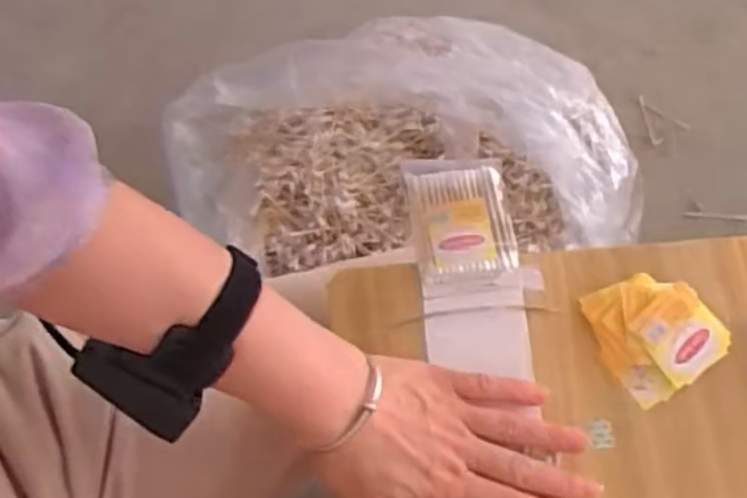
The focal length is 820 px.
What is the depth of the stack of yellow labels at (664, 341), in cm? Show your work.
Endpoints: (609, 284), (692, 383)
Actual size: about 7.6 cm
Apparent size = sqrt((692 - 609)^2 + (383 - 284)^2) = 129 px
Distance from the camera = focal length * actual size / apparent size = 820 * 7.6 / 129 = 48.3 cm
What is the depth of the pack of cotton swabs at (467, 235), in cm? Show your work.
Endpoints: (451, 160), (473, 290)
Actual size: about 8.2 cm
Apparent size = sqrt((473 - 451)^2 + (290 - 160)^2) = 132 px
Distance from the camera = focal length * actual size / apparent size = 820 * 8.2 / 132 = 50.9 cm
